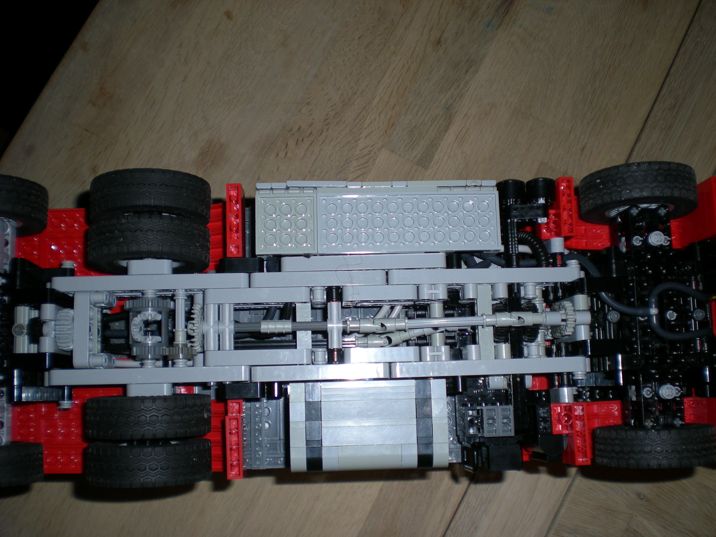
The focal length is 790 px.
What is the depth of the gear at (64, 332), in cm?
40.8
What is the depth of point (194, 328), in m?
0.403
